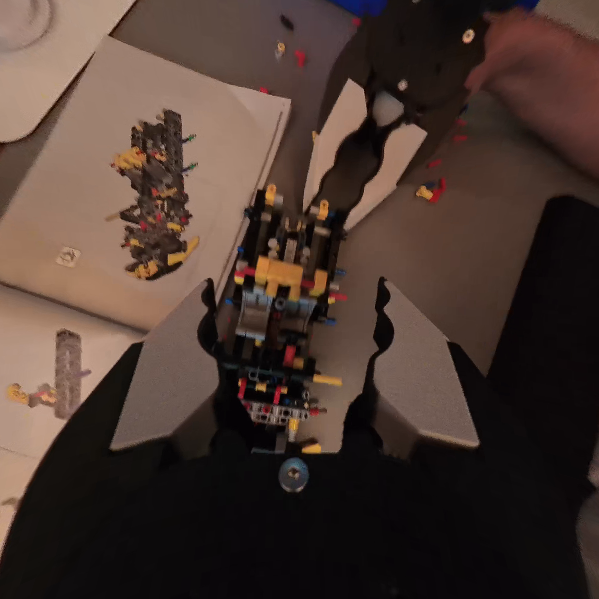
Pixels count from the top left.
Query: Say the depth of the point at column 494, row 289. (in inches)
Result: 10.4 in
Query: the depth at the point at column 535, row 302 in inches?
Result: 9.7 in
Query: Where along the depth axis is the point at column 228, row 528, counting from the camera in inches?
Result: 1.7 in
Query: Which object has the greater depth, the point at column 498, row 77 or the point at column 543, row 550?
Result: The point at column 498, row 77
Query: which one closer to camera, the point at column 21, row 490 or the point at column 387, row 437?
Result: The point at column 387, row 437
